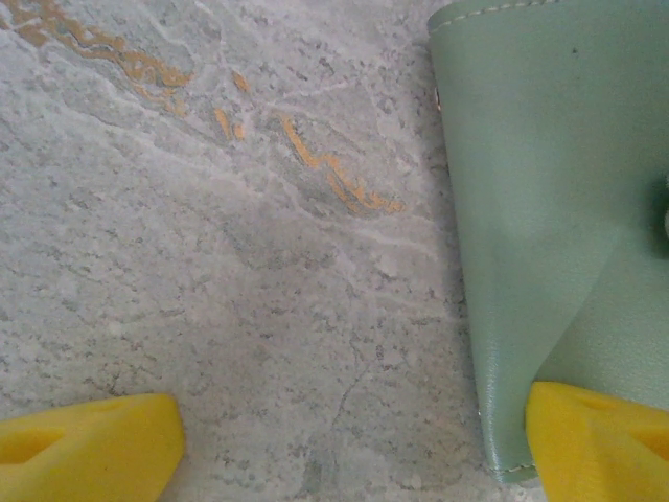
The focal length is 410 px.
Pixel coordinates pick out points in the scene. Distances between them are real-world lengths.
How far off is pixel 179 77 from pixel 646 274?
4.15 inches

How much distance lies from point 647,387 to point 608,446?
0.104ft

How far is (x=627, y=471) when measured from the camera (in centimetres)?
6.1

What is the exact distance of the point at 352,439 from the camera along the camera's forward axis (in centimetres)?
9.5

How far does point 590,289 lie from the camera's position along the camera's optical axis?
8.2cm

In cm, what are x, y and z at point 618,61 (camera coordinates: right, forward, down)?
(5.4, 7.9, -3.7)

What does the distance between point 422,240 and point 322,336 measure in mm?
32

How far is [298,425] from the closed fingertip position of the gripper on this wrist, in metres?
0.01

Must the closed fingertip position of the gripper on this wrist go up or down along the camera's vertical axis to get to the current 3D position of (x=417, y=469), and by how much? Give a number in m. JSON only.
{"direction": "down", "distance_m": 0.017}

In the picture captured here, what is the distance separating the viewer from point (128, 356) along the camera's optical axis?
89 mm

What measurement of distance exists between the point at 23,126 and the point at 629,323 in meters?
0.13

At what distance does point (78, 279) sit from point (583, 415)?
103mm

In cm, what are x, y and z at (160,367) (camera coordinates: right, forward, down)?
(-3.9, 9.0, 2.6)

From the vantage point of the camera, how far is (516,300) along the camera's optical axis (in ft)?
0.28

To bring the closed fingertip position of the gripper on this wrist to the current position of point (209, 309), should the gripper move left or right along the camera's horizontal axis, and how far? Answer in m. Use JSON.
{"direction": "left", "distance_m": 0.030}

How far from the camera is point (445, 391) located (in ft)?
0.32

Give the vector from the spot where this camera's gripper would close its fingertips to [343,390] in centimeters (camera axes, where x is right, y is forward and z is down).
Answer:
(0.0, 0.2, -0.3)

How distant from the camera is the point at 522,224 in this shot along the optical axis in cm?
8.1

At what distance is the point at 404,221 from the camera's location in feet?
0.31

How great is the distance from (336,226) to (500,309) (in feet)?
0.13

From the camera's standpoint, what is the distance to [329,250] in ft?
0.30

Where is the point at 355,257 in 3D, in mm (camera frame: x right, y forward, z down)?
(4, 94, 1)
